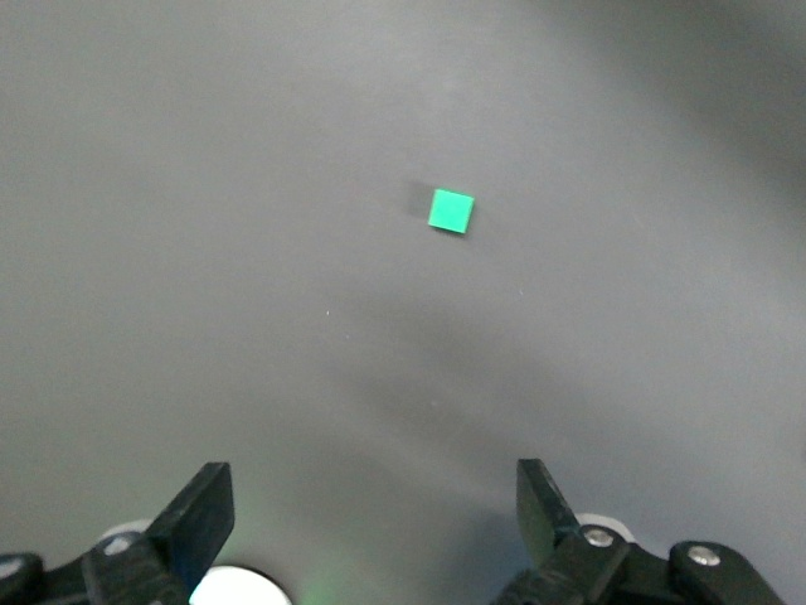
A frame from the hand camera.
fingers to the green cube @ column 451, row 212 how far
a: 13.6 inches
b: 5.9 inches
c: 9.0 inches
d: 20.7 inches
a

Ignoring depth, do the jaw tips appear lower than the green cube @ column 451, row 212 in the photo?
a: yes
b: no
a

